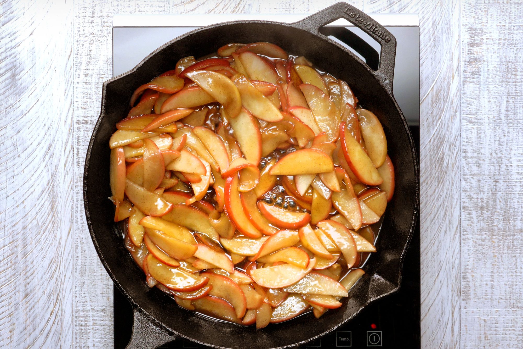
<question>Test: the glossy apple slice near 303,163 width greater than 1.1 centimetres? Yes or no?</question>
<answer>yes</answer>
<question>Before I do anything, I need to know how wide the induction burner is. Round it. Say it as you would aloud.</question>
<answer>thirty-five centimetres</answer>
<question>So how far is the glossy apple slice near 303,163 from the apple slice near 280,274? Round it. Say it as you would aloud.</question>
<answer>eleven centimetres</answer>
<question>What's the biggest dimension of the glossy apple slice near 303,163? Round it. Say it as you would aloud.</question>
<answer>six centimetres</answer>
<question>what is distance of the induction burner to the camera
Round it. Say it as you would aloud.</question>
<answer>forty-nine centimetres</answer>
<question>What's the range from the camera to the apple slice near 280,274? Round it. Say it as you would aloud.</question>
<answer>forty-seven centimetres</answer>
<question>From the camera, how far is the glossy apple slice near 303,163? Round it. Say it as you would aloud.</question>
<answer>forty-seven centimetres</answer>
